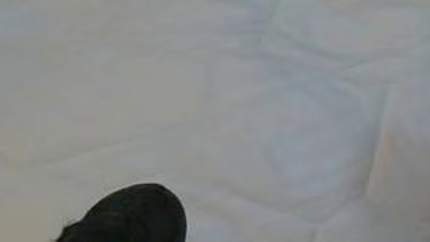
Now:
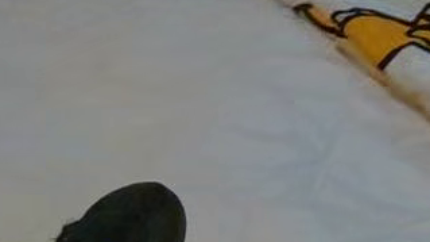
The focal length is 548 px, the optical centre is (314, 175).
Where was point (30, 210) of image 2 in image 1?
[7, 69]
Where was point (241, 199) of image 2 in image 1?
[200, 51]
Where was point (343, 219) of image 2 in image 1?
[290, 65]
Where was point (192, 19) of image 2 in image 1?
out of view
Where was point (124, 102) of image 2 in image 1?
out of view
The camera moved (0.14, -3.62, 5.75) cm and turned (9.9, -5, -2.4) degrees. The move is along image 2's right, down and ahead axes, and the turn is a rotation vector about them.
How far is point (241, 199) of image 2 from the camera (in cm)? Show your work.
In image 1: (200, 51)
Lens distortion: small
With the camera's turn undone = (200, 51) rotated by (-9.9, 5, 2.4) degrees = (254, 145)
Parallax in y = 145 − 199 = -54 px
Pixels from centre = 145 − 175 = -30 px
Depth = (focal length × move down − pixels from centre × move ahead) ÷ parallax = (548 × (-3.62) − (-30) × 5.75) ÷ (-54) = (-1983.76 − (-172.5)) ÷ (-54) = -1811.26 ÷ (-54) = 33.5 cm
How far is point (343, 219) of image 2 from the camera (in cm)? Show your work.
In image 1: (290, 65)
Lens distortion: small
With the camera's turn undone = (290, 65) rotated by (-9.9, 5, 2.4) degrees = (341, 161)
Parallax in y = 161 − 219 = -58 px
Pixels from centre = 161 − 175 = -14 px
Depth = (focal length × move down − pixels from centre × move ahead) ÷ parallax = (548 × (-3.62) − (-14) × 5.75) ÷ (-58) = (-1983.76 − (-80.5)) ÷ (-58) = -1903.26 ÷ (-58) = 32.8 cm
